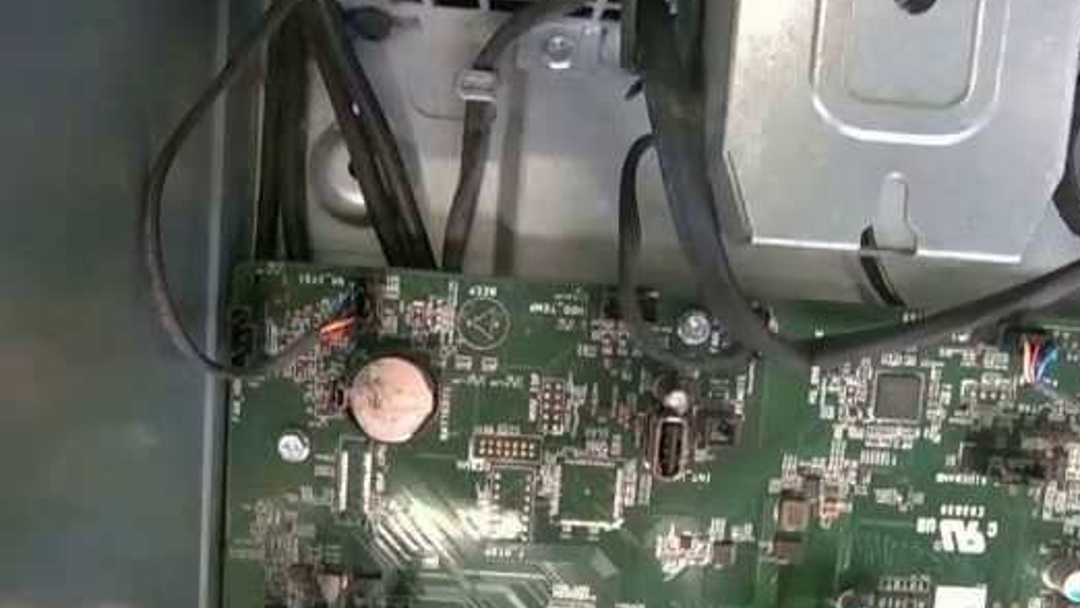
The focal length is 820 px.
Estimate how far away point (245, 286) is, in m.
0.198
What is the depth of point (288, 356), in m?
0.184
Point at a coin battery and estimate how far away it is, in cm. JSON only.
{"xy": [392, 398], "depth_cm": 19.4}
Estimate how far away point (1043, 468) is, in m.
0.193
